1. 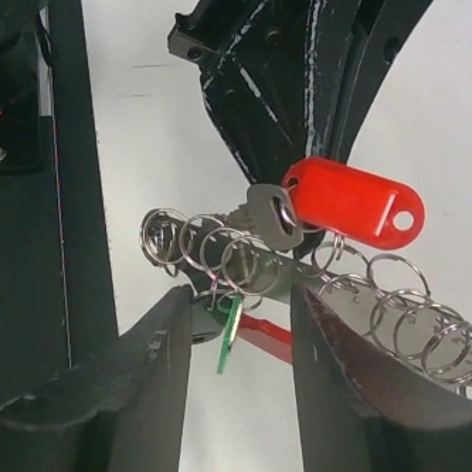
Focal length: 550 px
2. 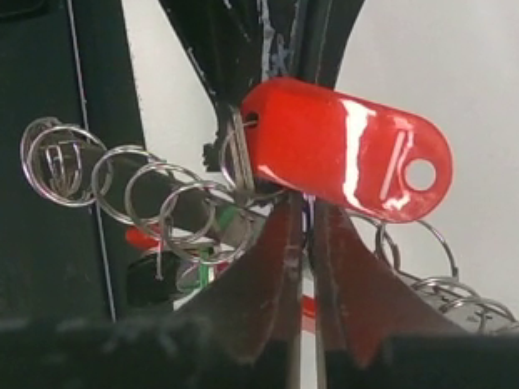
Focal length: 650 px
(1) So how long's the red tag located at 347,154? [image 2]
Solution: 0.049 metres.
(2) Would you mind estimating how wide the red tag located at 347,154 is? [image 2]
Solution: 0.022 metres.
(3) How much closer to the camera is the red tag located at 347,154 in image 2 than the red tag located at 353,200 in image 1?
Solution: 0.040 metres.
